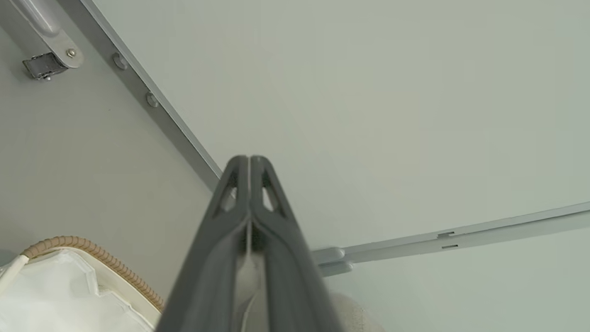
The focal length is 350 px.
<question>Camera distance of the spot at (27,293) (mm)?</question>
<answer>Depth: 352 mm.</answer>
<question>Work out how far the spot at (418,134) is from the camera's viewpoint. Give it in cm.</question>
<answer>Maybe 69.1 cm.</answer>
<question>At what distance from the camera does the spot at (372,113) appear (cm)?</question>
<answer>Looks like 66.5 cm.</answer>
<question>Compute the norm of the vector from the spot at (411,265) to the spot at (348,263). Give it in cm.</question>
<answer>Straight line: 15.8 cm.</answer>
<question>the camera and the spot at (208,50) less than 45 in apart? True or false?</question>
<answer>True.</answer>
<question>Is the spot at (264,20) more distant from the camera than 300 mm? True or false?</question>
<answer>True.</answer>
